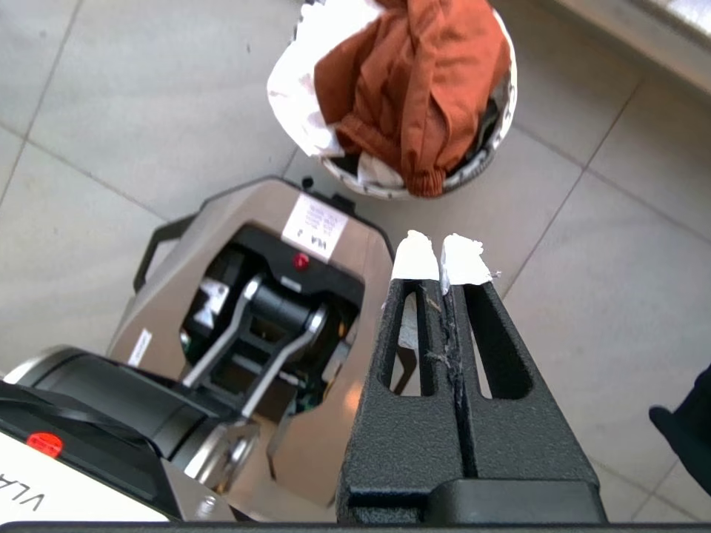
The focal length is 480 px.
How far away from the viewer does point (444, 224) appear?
98.7 cm

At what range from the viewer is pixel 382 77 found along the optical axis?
0.598 metres

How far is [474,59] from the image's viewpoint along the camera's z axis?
58.7 centimetres

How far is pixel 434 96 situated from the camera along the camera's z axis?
0.570m

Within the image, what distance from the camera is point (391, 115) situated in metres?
0.619

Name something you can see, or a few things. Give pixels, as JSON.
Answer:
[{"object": "basket", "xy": [504, 126]}, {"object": "tiled floor", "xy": [661, 319]}]

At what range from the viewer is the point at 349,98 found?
64.9cm
